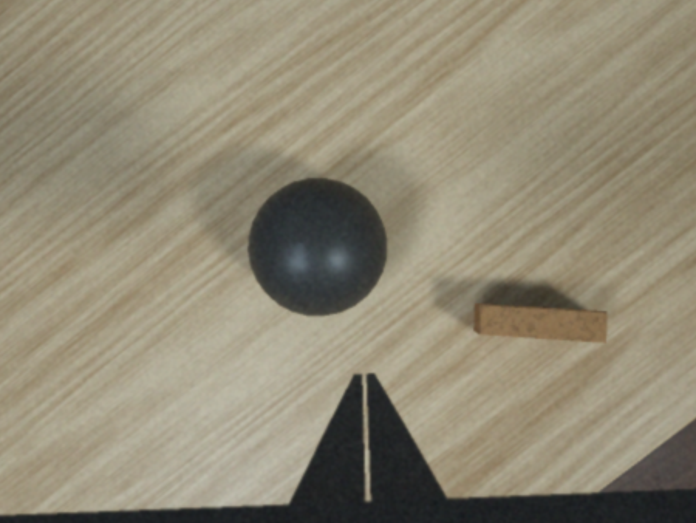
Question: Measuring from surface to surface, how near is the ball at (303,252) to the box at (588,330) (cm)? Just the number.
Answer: 4.8

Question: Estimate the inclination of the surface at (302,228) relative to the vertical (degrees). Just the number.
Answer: 82

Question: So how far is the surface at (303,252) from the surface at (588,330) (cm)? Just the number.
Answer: 13.5

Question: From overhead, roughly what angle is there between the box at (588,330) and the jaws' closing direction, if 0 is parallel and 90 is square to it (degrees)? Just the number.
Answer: 5

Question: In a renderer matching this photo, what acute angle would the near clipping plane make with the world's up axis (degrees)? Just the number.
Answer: 80

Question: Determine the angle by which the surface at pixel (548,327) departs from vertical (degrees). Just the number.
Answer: 90

